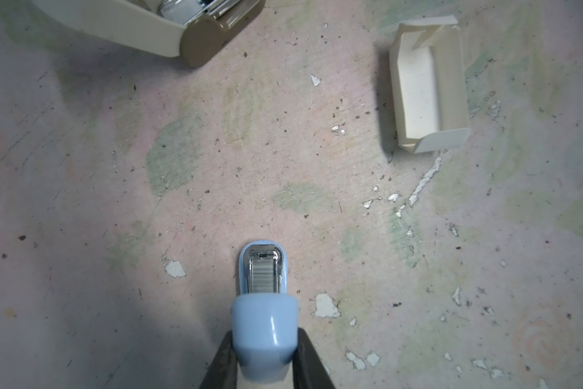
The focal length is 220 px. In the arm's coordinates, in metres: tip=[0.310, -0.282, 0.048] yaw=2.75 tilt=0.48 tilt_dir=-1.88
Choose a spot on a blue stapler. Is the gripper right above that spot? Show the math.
Blue stapler: at (263, 316)
Going straight down, the gripper lands at: (261, 338)
Offset right in the image ≈ 0.001 m
Offset up in the image ≈ 0.016 m
Image right, in the arm's axes = (cos(yaw), sin(yaw)) = (cos(2.75), sin(2.75)) = (-0.924, 0.382)
Image up, in the arm's axes = (-sin(yaw), cos(yaw)) = (-0.382, -0.924)
Move = offset right × image right + offset up × image up = 0.001 × (-0.924, 0.382) + 0.016 × (-0.382, -0.924) = (-0.007, -0.014) m
New position = tip + move = (0.310, -0.282) + (-0.007, -0.014) = (0.303, -0.296) m
Distance to move = √((-0.007)² + (-0.014)²) = 0.016 m
Lined up (within 0.02 m)? 0.016 < 0.02, so yes
